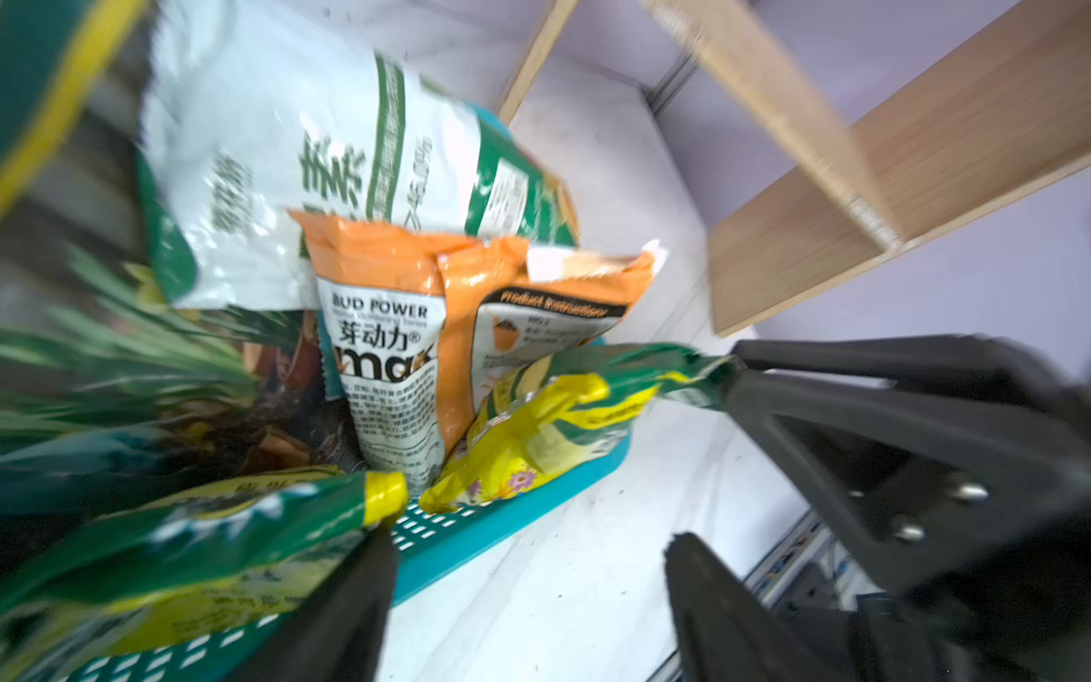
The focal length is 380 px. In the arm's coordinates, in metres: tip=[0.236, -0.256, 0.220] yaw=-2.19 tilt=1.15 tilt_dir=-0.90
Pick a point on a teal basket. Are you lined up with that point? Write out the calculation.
Teal basket: at (437, 541)
Where the gripper would land, going straight down: (431, 577)
Offset right in the image ≈ 0.001 m
Offset up in the image ≈ 0.013 m
Image right, in the arm's axes = (cos(yaw), sin(yaw)) = (cos(-2.19), sin(-2.19)) = (-0.580, -0.814)
Image up, in the arm's axes = (-sin(yaw), cos(yaw)) = (0.814, -0.580)
Move = offset right * image right + offset up * image up = 0.001 * (-0.580, -0.814) + 0.013 * (0.814, -0.580) = (0.010, -0.008) m
New position = tip + move = (0.236, -0.256) + (0.010, -0.008) = (0.246, -0.264) m
Distance to move = sqrt(0.010^2 + (-0.008)^2) = 0.013 m
Lined up (within 0.02 m)? 0.013 < 0.02, so yes
